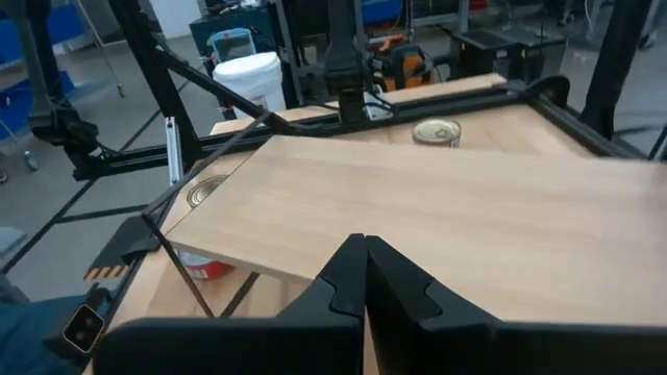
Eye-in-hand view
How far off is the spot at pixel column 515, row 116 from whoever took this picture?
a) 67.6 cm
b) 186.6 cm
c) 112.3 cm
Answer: a)
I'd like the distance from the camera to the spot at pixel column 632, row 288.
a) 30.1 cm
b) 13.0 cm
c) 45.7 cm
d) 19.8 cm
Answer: d)
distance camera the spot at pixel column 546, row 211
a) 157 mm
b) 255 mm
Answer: b)
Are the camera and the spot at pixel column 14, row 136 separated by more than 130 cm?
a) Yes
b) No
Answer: a)
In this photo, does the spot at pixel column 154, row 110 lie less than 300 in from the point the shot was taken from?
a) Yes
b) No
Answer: a)
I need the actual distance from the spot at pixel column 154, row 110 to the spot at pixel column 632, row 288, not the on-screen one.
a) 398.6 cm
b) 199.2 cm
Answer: a)
